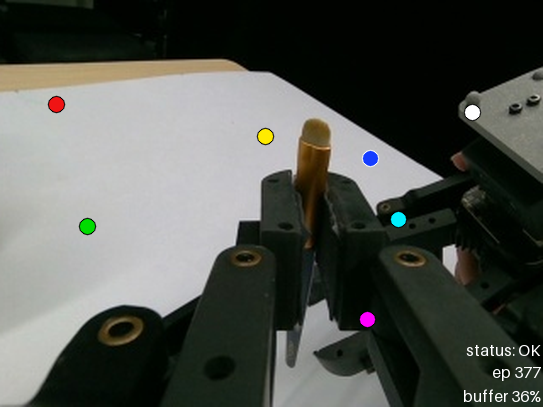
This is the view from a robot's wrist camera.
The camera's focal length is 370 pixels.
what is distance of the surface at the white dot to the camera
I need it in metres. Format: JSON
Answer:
{"value_m": 0.138}
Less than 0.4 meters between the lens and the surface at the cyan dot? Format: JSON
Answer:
{"value": true}
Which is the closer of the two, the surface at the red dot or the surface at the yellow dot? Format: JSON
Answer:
{"value": "surface at the red dot"}
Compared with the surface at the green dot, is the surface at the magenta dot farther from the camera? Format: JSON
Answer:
{"value": false}
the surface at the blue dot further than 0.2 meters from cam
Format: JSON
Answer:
{"value": true}
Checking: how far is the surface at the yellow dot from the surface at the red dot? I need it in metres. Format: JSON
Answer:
{"value_m": 0.222}
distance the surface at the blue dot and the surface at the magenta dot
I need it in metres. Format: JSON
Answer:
{"value_m": 0.433}
